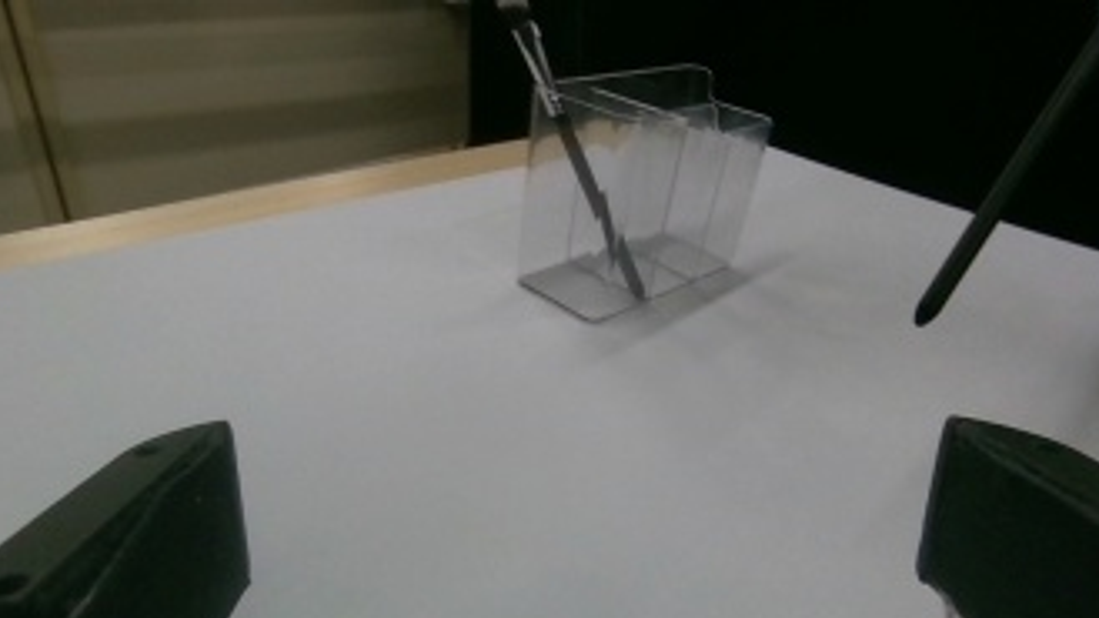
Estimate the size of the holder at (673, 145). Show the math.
True size ≈ 12.9 cm
Edge pixels: (634, 306), (655, 66)
Apparent size = √((655 − 634)² + (306 − 66)²) = 241 px
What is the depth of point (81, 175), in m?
1.30
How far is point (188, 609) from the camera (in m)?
0.08
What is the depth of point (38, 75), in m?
1.19
